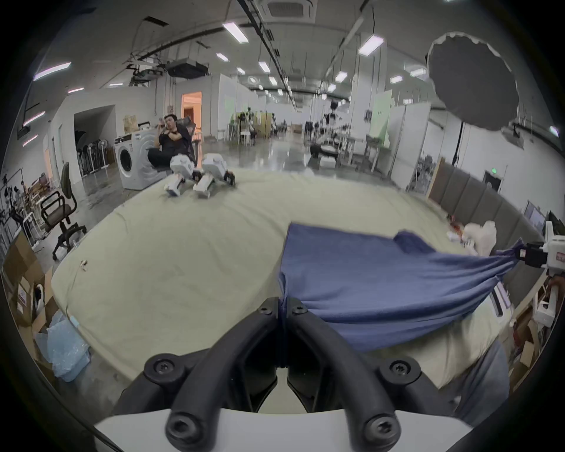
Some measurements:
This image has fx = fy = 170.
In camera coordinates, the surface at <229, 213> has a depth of 59 cm.
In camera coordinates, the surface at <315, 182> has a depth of 95 cm.
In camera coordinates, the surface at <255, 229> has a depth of 52 cm.
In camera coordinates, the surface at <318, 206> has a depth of 69 cm.
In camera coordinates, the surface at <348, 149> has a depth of 388 cm.
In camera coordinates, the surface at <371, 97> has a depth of 400 cm.
